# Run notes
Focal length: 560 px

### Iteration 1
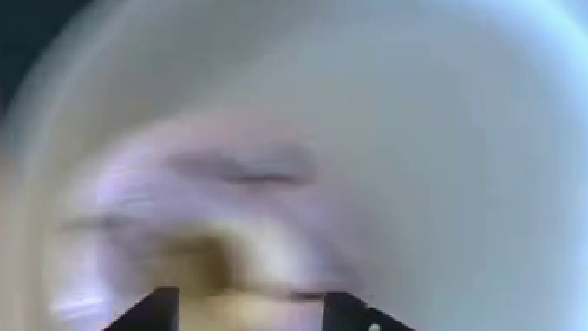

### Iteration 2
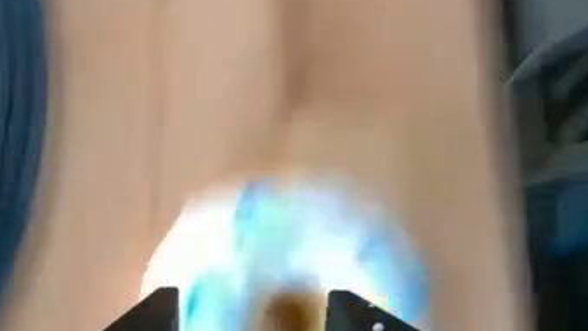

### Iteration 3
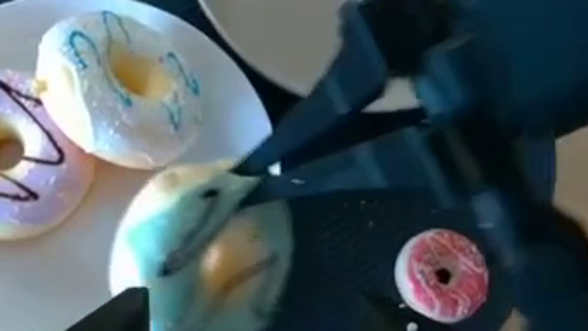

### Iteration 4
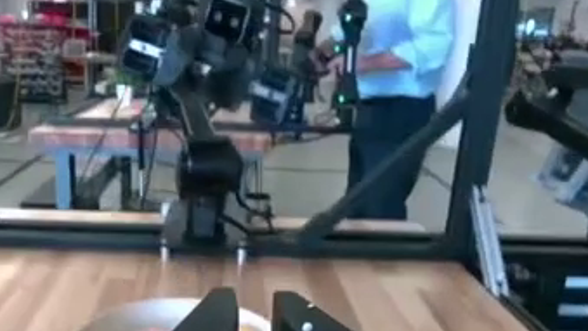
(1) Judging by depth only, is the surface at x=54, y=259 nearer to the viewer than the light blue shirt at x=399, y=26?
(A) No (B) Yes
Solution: B
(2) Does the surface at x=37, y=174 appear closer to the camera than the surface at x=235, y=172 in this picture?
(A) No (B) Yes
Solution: A
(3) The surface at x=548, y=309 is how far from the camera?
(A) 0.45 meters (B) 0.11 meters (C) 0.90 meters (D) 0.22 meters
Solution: C
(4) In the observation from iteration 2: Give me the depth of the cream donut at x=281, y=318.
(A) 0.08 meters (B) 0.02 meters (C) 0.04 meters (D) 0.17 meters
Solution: D
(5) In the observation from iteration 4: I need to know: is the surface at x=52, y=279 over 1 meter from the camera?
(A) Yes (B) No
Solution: B
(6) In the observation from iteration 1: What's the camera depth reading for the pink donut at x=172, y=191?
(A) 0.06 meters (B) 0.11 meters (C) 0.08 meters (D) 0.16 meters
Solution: D
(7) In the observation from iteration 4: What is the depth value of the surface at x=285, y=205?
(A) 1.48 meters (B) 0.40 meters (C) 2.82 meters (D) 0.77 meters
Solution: C
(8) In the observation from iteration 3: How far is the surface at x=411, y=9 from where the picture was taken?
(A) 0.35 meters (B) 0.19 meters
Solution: B
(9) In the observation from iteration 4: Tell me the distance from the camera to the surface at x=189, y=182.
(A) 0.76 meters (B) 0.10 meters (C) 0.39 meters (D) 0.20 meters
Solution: A
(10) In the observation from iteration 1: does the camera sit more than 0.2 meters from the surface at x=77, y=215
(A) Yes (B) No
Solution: B
